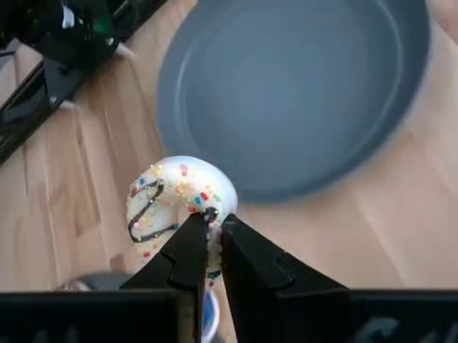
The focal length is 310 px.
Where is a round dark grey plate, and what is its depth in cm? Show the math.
Location: (291, 74)
Endpoints: (157, 100), (410, 100)
Apparent size = 410 − 157 = 253 px
Real size ≈ 18.3 cm
Distance from the camera = focal length × real size ÷ apparent size = 310 × 18.3 ÷ 253 = 22.4 cm
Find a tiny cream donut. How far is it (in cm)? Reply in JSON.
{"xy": [183, 181], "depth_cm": 11.0}
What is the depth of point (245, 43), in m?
0.25
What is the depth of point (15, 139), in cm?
44.3
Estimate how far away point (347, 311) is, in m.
0.04
